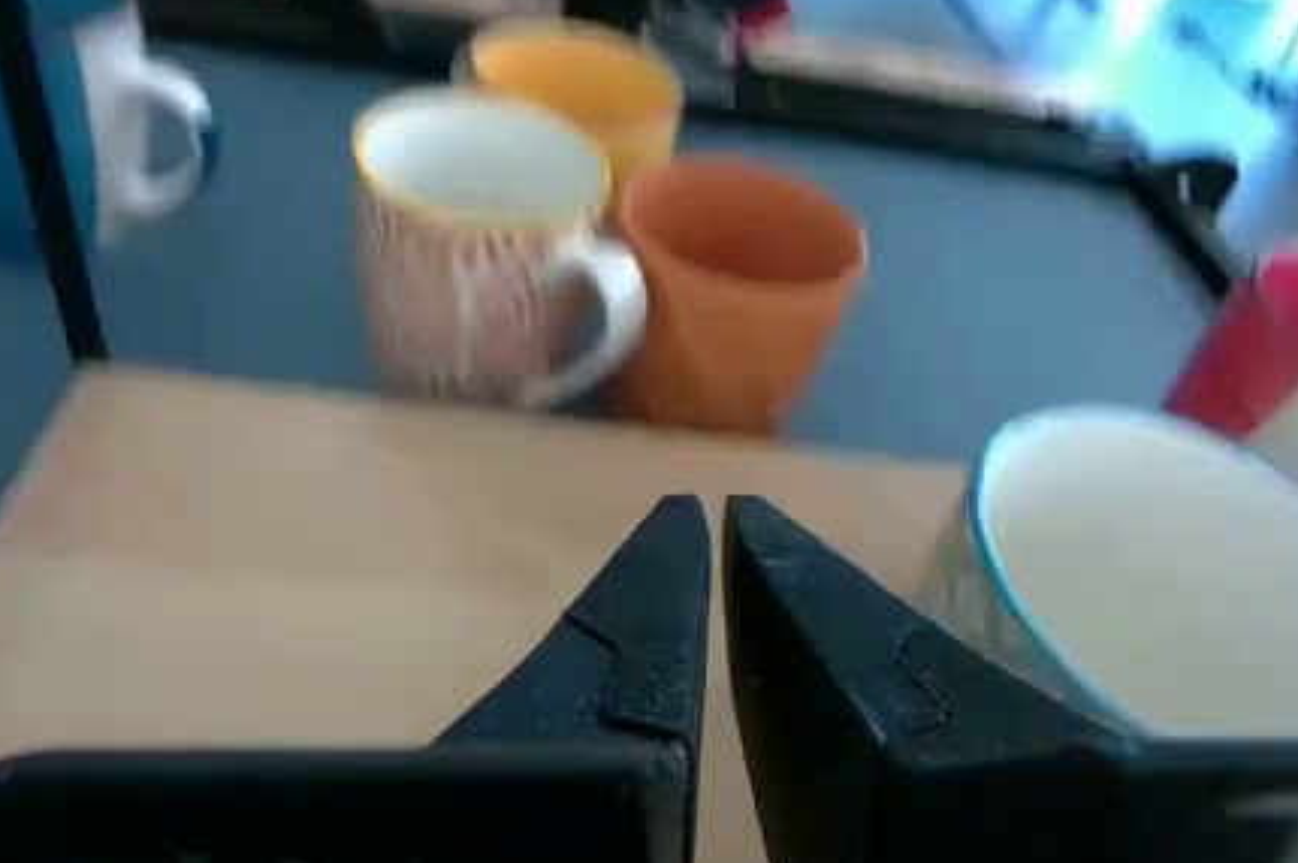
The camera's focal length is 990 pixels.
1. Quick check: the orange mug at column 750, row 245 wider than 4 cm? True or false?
true
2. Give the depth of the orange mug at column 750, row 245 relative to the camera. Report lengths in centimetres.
approx. 36.7 cm
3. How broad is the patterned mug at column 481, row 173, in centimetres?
approx. 7.7 cm
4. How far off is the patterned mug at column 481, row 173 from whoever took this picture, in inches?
approx. 12.9 in
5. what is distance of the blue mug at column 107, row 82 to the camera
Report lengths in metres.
approx. 0.349 m
